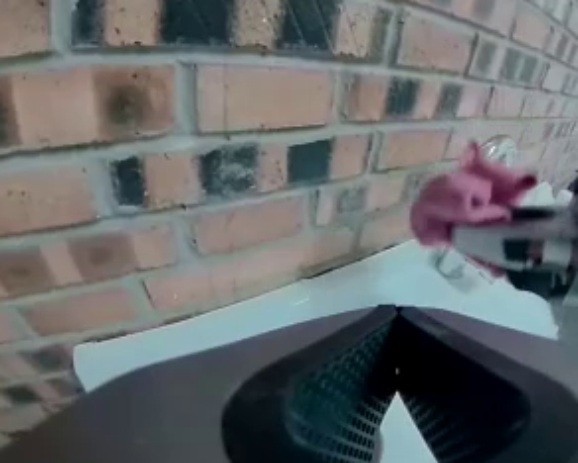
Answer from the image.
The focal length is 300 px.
Find the depth of the cloth at (456, 198). (Unit: cm) Just the number.
23

How distant is the cloth at (456, 198) from point (529, 22) in cm? Just the number.
30

How far off is point (529, 22) from whoever took this picture in cm? Just the number.
25

